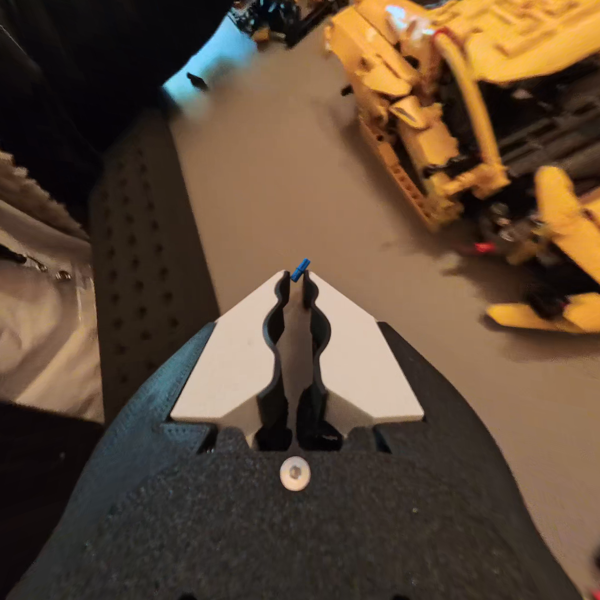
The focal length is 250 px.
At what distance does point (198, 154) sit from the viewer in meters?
0.24

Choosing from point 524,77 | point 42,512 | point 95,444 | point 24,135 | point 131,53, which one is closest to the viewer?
point 524,77

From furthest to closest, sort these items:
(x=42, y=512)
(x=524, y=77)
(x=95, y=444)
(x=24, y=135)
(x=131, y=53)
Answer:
(x=131, y=53) > (x=24, y=135) > (x=95, y=444) > (x=42, y=512) > (x=524, y=77)

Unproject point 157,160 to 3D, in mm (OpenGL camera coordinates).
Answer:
(-130, 127, -230)

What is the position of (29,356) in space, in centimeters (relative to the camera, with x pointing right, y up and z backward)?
(-18.9, -4.0, -17.6)

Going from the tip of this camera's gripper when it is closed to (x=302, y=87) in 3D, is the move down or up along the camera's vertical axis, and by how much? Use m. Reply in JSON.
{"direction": "up", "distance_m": 0.179}

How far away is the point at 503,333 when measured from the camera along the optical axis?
0.465 feet

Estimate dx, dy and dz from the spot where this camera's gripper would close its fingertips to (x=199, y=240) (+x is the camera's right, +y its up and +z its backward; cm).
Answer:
(-8.4, 3.5, -6.2)

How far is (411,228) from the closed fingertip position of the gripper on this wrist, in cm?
8.5

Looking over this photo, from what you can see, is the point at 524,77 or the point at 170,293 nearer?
the point at 524,77

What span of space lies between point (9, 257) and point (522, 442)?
12.98 inches

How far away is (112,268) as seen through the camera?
0.21m

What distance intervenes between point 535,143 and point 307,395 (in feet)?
0.59

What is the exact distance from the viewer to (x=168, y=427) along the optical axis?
6.1 cm

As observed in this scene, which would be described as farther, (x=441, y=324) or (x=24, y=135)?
(x=24, y=135)

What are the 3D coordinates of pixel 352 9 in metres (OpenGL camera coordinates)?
(0.036, 0.198, -0.172)

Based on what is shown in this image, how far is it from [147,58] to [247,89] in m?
0.09

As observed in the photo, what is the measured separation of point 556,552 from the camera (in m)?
0.11

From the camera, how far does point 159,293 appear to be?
187mm

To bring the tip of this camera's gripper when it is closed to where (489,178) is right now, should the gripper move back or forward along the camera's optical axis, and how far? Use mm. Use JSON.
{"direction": "back", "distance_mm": 31}

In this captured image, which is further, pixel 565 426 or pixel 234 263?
pixel 234 263

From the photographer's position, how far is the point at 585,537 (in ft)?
0.37

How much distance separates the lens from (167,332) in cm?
17.7

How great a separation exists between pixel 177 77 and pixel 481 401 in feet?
1.37

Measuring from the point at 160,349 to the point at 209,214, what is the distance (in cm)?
12.0

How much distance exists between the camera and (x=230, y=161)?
231 mm

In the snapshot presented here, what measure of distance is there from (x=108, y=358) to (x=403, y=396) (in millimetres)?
205
